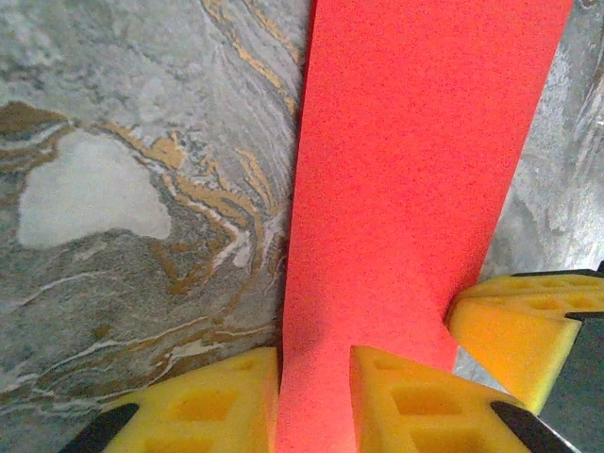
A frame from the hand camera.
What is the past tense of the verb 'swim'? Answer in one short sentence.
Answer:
The past tense of 'swim' is 'swam'.
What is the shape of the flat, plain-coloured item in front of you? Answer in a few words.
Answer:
A long rectangular strip
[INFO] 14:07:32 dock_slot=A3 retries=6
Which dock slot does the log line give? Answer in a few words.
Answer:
Dock slot A3
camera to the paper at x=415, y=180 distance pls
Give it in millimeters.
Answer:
The camera is 103 mm from the paper at x=415, y=180.
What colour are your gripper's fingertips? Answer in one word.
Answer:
Yellow
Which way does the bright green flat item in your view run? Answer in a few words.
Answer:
It's red, not green
